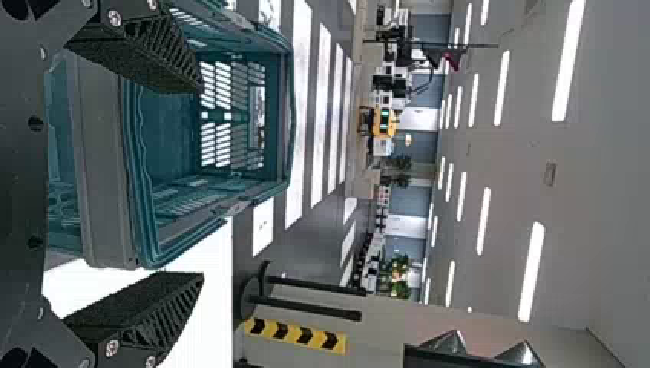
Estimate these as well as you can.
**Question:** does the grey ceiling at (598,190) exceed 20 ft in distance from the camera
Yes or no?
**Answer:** no

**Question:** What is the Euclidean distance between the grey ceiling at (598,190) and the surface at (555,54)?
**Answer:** 6 ft

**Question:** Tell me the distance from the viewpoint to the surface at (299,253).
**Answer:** 13 ft

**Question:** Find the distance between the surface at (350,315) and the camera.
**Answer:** 8 ft

